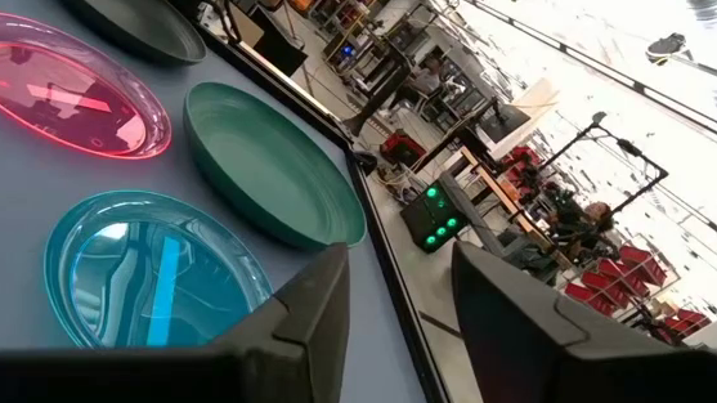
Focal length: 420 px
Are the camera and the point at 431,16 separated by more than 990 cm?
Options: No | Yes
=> No
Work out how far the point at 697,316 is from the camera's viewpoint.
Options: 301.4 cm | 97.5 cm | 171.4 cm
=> 301.4 cm
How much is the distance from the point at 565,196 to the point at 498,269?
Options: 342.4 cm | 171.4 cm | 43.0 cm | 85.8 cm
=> 342.4 cm
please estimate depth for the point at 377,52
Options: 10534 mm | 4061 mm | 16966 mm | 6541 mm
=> 4061 mm
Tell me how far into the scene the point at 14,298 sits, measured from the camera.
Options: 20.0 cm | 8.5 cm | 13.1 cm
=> 20.0 cm
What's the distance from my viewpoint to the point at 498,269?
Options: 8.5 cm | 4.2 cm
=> 8.5 cm
